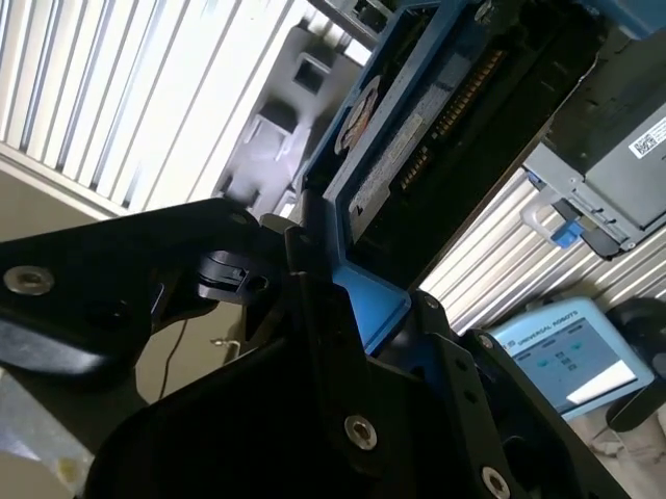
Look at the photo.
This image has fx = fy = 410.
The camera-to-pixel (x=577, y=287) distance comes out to 0.52 metres.
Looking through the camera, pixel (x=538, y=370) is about 0.56 metres away.
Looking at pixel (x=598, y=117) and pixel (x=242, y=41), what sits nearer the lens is pixel (x=598, y=117).
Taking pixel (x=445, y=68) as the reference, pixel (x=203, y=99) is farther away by 0.30 metres.
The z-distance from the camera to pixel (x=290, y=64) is 0.39 metres.
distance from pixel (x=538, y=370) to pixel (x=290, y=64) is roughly 0.50 metres
